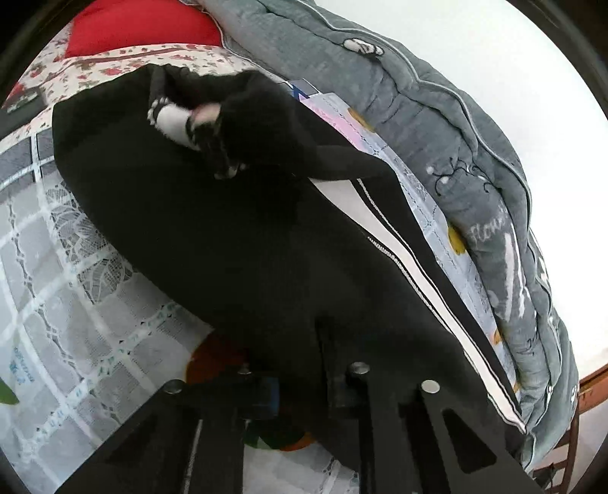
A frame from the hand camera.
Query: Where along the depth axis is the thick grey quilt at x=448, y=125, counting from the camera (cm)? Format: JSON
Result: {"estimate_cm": 28.4}
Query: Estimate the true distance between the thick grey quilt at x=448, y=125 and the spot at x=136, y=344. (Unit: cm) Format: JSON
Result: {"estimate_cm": 46.0}
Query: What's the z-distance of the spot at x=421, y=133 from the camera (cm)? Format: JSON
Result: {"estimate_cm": 29.8}
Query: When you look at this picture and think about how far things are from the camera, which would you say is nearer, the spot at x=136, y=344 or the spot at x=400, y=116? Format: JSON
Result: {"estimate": "spot at x=136, y=344"}
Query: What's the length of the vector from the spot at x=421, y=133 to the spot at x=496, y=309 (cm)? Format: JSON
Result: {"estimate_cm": 34.6}
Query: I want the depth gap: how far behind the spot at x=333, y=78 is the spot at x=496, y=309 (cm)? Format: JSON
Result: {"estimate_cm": 4.4}
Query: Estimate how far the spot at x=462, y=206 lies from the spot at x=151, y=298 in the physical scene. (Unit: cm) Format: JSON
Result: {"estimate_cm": 40.1}
